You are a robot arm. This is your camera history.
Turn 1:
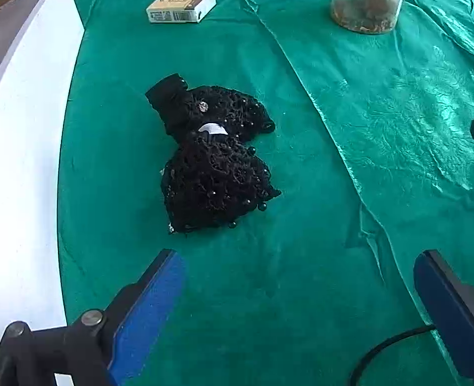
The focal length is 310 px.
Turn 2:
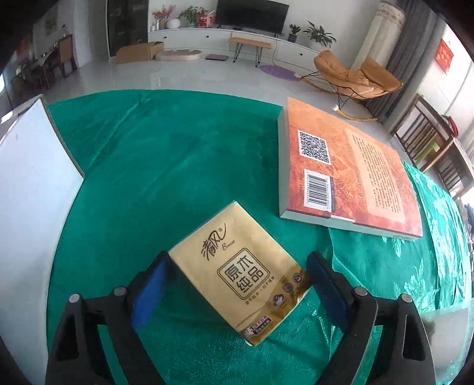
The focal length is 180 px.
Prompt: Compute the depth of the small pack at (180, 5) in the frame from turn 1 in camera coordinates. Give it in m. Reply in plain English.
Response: 0.308m from the camera.

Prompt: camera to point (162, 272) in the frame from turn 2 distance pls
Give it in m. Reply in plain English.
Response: Roughly 0.087m from the viewpoint.

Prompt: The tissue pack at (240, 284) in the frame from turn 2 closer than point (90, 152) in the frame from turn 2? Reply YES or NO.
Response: YES

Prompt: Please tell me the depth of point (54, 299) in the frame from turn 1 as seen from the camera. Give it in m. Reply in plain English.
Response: Maybe 0.169m.

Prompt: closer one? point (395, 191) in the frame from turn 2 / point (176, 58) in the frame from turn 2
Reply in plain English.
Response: Point (395, 191) in the frame from turn 2 is the nearer one.

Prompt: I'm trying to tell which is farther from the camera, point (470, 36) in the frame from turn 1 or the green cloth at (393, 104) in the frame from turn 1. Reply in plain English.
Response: point (470, 36) in the frame from turn 1

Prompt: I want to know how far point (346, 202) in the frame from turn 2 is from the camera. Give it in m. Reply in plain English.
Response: Approximately 0.127m.

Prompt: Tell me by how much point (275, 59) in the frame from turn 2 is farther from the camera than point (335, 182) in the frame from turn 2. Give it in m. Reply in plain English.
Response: I'd say 1.568m.

